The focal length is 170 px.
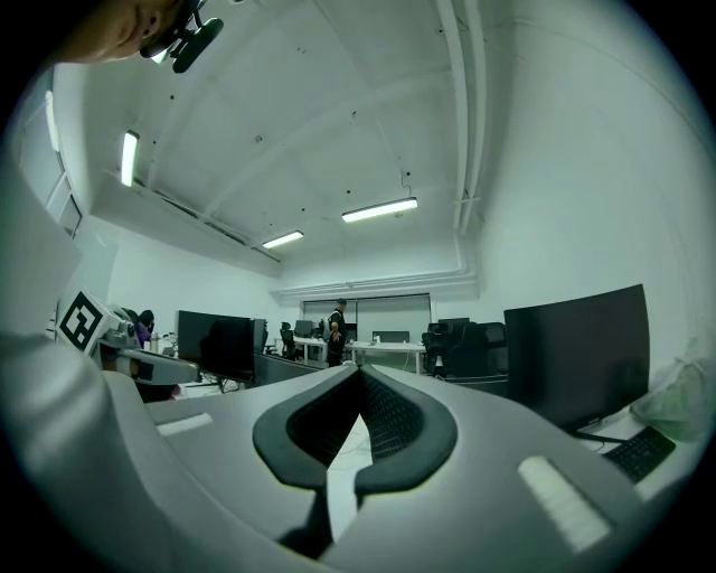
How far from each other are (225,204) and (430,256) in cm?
449.4

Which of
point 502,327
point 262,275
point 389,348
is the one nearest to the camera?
point 502,327

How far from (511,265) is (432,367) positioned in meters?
1.842

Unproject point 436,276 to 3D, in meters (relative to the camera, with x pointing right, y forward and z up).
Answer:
(1.443, 3.017, 0.103)

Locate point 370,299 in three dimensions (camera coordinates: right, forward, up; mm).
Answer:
(252, 4136, -421)

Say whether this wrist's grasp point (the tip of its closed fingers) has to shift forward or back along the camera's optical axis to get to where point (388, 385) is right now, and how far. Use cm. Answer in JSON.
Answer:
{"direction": "back", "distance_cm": 2.8}

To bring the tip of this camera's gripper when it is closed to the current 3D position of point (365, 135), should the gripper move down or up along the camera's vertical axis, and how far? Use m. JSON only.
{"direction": "up", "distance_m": 1.988}

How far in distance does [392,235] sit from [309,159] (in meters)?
2.281

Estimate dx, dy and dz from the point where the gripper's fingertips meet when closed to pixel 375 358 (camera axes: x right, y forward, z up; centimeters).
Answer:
(32.5, 334.6, -160.7)

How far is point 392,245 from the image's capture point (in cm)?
362.5

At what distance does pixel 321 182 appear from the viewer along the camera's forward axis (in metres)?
2.604

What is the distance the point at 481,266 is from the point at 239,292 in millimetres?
5540

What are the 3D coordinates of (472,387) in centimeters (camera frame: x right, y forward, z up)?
(33.5, 39.9, -31.6)

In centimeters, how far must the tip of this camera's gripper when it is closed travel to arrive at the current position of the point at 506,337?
43.2

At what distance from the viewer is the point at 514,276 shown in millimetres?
1575

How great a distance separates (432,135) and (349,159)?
1.210 m

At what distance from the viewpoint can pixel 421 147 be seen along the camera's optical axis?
6.150 feet

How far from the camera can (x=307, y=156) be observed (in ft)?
6.824

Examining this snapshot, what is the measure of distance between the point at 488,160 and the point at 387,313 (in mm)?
3426

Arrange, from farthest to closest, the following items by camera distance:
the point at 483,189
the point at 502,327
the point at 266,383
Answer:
1. the point at 483,189
2. the point at 502,327
3. the point at 266,383

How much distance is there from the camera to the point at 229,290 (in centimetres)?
354.1

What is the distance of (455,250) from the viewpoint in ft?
9.826

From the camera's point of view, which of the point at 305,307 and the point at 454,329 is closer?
the point at 454,329

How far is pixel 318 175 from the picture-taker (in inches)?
96.28

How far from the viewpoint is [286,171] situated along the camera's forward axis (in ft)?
7.636

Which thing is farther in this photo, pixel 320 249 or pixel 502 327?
pixel 320 249

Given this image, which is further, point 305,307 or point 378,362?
point 305,307
